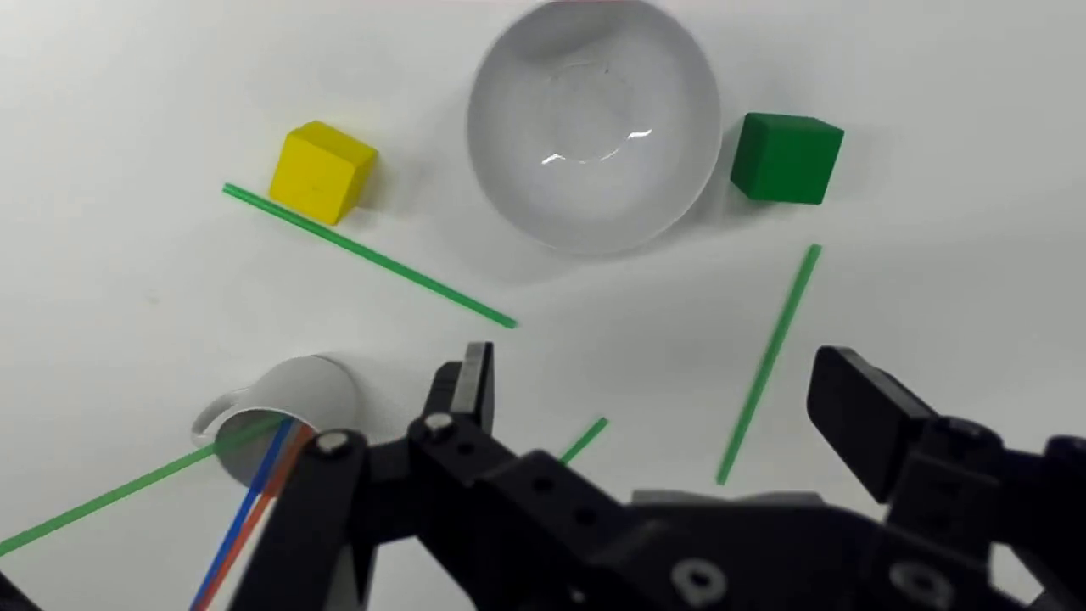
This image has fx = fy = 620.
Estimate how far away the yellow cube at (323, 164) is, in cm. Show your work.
Actual size ≈ 6.3 cm
Endpoints: (301, 212), (340, 131)
Size in pixels = √((340 − 301)² + (212 − 131)²) = 90 px
Depth = focal length × actual size ÷ size in pixels = 620 × 6.3 ÷ 90 = 43.4 cm
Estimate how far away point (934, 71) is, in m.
0.417
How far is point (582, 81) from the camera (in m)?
0.412
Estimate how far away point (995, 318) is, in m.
0.500
